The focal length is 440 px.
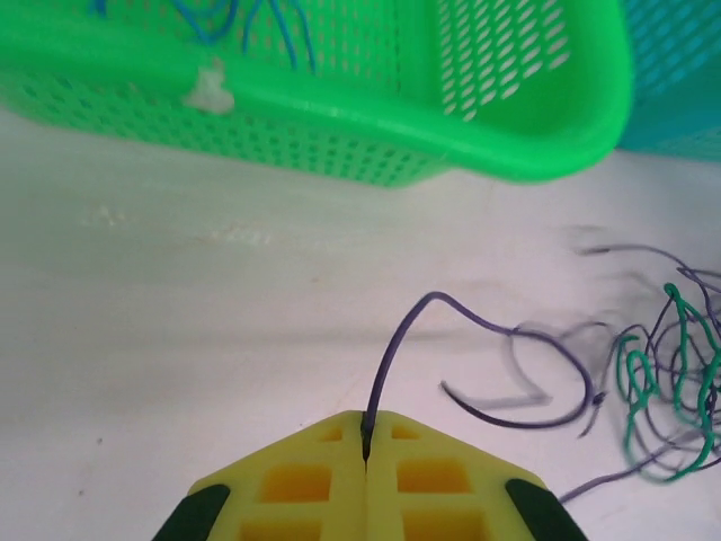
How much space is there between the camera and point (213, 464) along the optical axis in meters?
0.165

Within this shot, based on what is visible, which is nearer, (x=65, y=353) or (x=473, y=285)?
(x=65, y=353)

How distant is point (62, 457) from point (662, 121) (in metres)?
0.353

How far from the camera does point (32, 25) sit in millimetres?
84

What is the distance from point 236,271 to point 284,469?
0.126 meters

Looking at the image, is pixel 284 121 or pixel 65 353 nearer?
pixel 284 121

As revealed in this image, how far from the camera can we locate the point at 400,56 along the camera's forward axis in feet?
0.809

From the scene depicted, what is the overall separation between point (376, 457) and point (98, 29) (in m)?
0.097

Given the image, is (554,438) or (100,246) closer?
(100,246)

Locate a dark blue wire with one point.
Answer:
[389, 349]

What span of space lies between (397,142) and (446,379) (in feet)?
0.441

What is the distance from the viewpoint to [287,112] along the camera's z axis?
10.3 cm

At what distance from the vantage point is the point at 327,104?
0.347 ft

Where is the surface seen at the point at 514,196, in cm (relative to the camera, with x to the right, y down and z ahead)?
(9.1, -4.4, 26.4)

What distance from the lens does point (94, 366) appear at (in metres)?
0.157

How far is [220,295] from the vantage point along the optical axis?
0.592ft

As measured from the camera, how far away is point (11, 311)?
0.494 feet

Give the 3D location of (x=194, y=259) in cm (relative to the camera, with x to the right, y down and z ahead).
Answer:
(-6.8, -0.4, 18.0)
